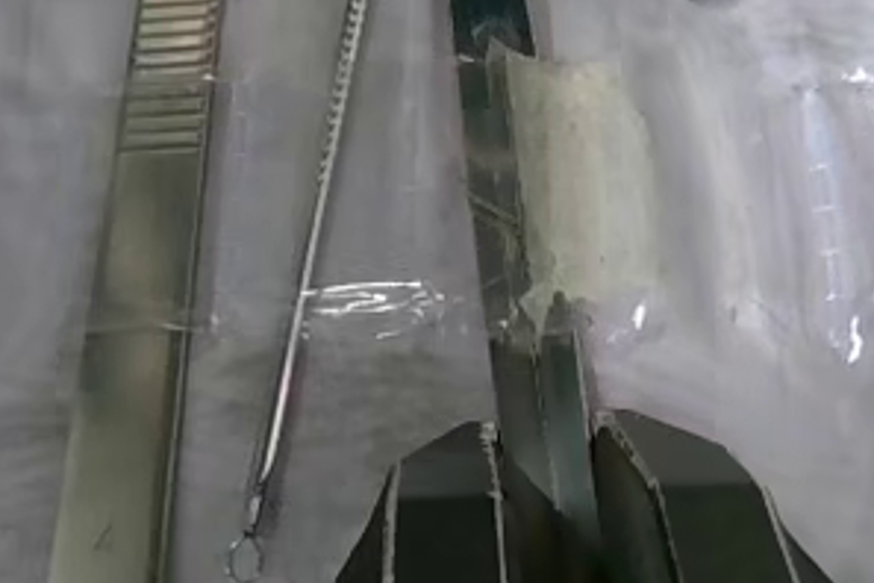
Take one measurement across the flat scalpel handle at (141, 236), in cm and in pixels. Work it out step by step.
Real span ~ 1.1 cm
Endpoints: (102, 232), (198, 243)
Apparent span = sqrt((198 - 102)**2 + (243 - 232)**2) = 97 px
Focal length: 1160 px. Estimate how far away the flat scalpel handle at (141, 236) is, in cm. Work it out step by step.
Distance from the camera = focal length * real span / apparent span = 1160 * 1.1 / 97 = 13.2 cm
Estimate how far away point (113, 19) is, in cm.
13.0
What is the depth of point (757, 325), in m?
0.117
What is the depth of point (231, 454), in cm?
11.5
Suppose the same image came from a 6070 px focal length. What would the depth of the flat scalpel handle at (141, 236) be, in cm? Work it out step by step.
Distance from the camera = focal length * real span / apparent span = 6070 * 1.1 / 97 = 68.8 cm
